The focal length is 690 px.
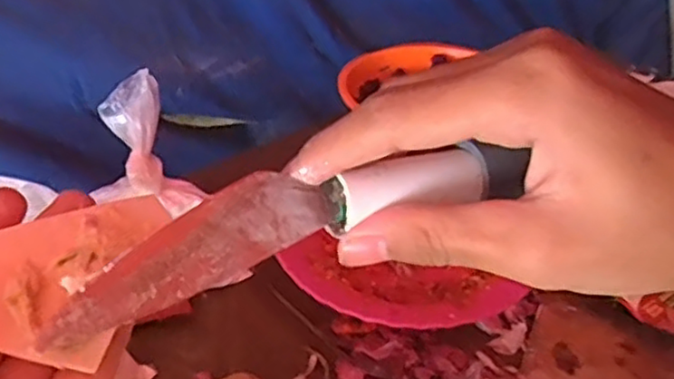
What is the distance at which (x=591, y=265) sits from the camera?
19.0 centimetres

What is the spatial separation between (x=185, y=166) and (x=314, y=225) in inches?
28.41

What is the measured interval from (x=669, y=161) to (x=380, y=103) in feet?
0.26

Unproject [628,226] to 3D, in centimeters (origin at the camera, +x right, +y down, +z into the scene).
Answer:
(7.8, 1.0, 18.4)

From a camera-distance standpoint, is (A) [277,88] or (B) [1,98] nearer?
(B) [1,98]

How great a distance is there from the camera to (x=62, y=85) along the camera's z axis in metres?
0.74

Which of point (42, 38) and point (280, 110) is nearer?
point (42, 38)

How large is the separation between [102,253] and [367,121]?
0.09 meters

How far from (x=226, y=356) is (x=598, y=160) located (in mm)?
368

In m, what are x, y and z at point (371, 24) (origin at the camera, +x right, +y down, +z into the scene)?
(0.055, -0.260, 1.085)

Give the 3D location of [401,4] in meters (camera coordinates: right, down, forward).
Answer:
(0.101, -0.290, 1.074)

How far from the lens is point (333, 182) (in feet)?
0.71

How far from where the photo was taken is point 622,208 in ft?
0.60

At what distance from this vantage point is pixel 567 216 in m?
0.19

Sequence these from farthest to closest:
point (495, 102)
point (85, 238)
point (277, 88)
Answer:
point (277, 88)
point (85, 238)
point (495, 102)

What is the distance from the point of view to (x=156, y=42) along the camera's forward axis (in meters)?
0.80

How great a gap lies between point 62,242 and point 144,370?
27.9cm

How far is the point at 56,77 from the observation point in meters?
0.73

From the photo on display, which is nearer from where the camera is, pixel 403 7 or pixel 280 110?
pixel 280 110

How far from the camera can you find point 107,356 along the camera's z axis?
191 mm

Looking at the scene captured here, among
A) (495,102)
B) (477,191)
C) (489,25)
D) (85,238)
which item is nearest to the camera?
(495,102)

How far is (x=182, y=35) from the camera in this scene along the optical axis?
82.8 centimetres

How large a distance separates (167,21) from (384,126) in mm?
669
